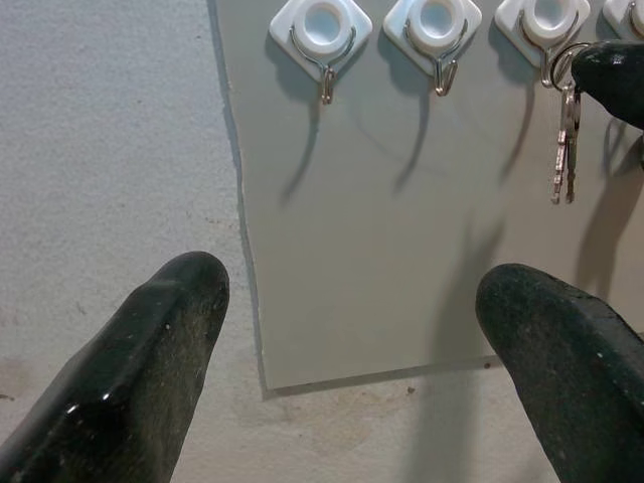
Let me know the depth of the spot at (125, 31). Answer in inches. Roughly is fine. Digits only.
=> 8
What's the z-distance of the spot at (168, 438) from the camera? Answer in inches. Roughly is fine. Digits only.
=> 3
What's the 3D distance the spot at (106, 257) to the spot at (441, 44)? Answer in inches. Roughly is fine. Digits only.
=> 8
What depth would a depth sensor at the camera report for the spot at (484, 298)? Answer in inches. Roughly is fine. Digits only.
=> 4
